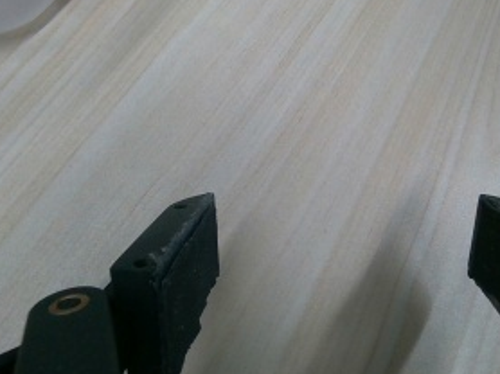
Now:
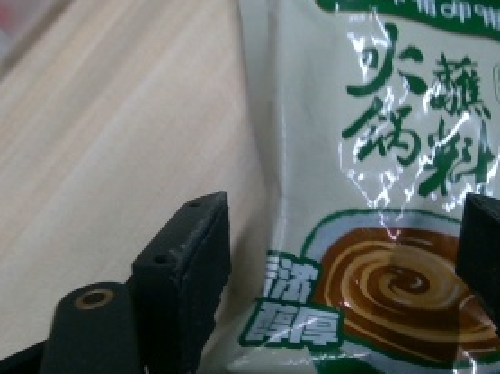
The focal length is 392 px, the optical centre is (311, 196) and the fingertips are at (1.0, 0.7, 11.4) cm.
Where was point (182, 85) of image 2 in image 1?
[225, 29]
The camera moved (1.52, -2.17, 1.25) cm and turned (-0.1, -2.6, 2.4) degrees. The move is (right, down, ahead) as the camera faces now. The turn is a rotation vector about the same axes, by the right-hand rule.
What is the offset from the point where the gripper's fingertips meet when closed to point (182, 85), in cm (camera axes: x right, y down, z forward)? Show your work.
Same point in image 1: (225, 29)
Lens distortion: small
Corrected for the turn = (225, 29) rotated by (0.1, 2.6, -2.4) degrees = (237, 33)
Disparity in x = 237 - 182 = 55 px
Pixels from centre = 237 - 311 = -74 px
Depth = (focal length × move right - pixels from centre × move ahead) / disparity = (392 × 1.52 - (-74) × 1.25) / 55 = (595.84 - (-92.5)) / 55 = 688.34 / 55 = 12.5 cm
Right of the camera = (x - centre x) × depth / focal length = (182 - 311) × 12.5 / 392 = -4.1 cm
Down from the camera = (y - centre y) × depth / focal length = (85 - 196) × 12.5 / 392 = -3.5 cm
Offset = (right, down, depth) - fingertips = (-4.1, -3.5, 12.5) - (1.0, 0.7, 11.4) = (-5.1, -4.2, 1.1) cm
If I closed now, would that point be between the fingertips? no
